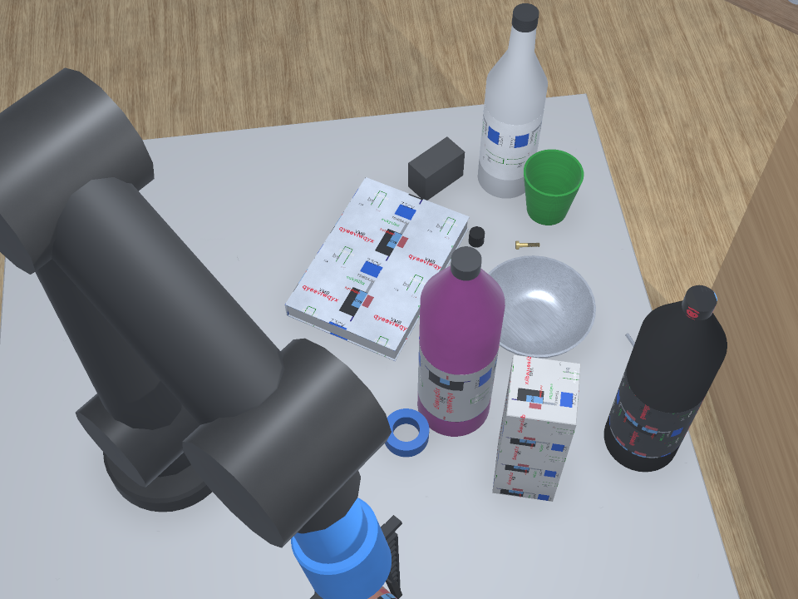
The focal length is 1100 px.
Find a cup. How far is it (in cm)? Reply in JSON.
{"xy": [552, 180], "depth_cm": 147.9}
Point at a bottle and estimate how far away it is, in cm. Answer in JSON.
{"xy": [513, 110], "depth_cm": 134.8}
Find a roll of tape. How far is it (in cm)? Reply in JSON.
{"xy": [414, 421], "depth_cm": 130.4}
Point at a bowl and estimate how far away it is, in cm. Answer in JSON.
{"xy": [543, 306], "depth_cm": 140.1}
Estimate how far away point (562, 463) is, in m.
1.174
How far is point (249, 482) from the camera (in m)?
0.782
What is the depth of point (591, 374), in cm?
135.3
